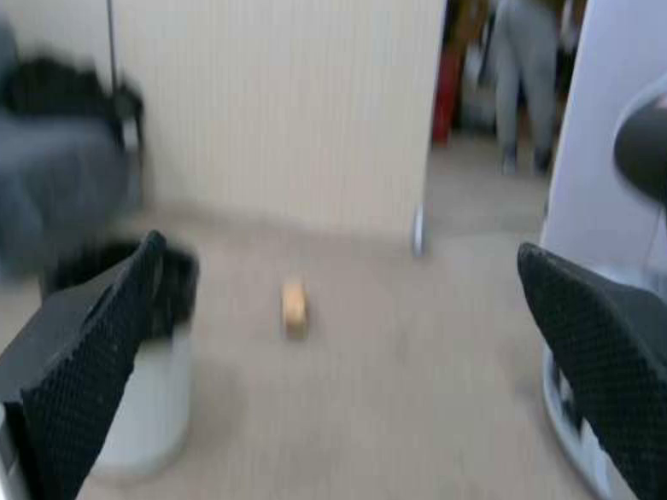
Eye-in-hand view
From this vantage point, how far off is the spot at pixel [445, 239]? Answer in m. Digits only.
1.809
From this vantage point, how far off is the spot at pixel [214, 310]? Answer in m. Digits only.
1.142
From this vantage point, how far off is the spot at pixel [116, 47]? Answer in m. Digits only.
1.631
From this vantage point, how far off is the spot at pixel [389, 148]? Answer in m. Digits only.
1.664
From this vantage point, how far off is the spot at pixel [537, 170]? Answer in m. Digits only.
3.147
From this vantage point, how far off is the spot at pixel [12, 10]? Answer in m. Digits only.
1.614
